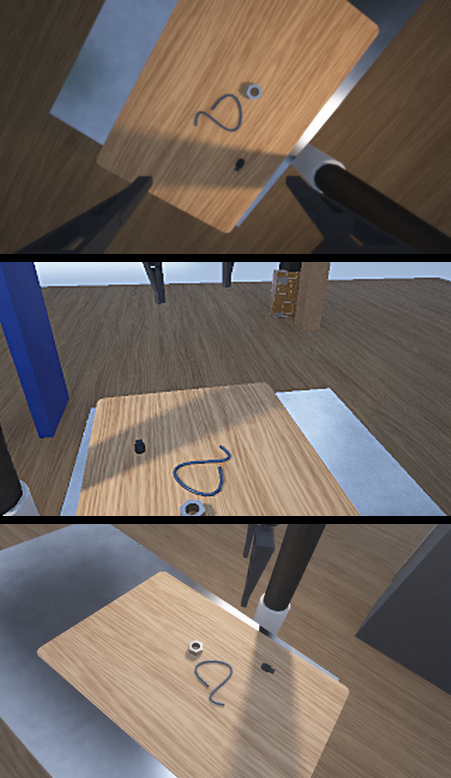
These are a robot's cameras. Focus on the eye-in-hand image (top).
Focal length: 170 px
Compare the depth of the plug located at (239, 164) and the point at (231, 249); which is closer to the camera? plug located at (239, 164)
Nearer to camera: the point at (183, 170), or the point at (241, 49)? point at (241, 49)
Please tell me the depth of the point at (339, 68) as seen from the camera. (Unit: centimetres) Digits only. 38.9
